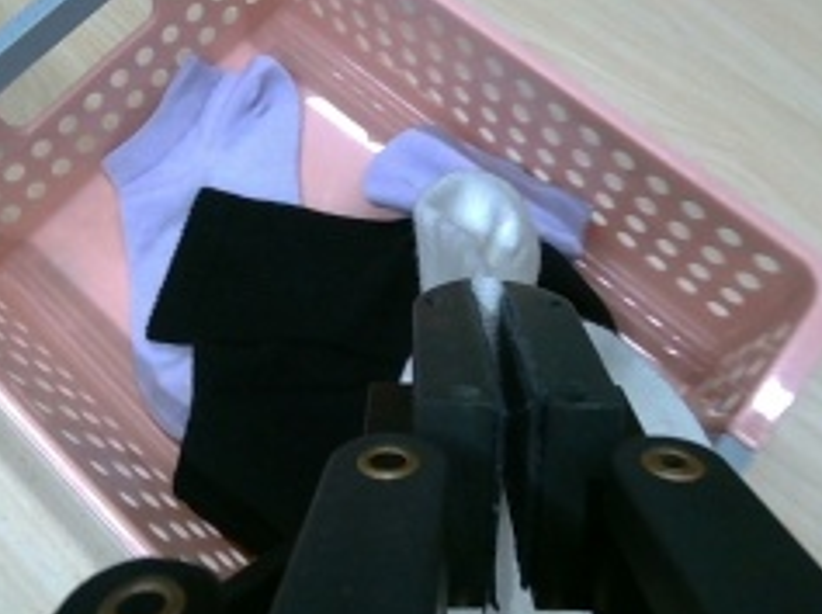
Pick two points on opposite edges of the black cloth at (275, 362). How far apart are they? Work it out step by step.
Real span ≈ 14.2 cm
Endpoints: (247, 545), (300, 209)
Span in the image = √((300 - 247)² + (545 - 209)²) = 340 px
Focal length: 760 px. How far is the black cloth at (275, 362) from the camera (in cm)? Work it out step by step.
Distance from the camera = focal length × real span / span in the image = 760 × 14.2 / 340 = 31.7 cm
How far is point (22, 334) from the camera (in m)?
0.304
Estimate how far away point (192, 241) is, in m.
0.329
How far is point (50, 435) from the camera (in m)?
0.235
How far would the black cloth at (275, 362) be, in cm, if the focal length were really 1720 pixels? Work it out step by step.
Distance from the camera = focal length × real span / span in the image = 1720 × 14.2 / 340 = 71.8 cm
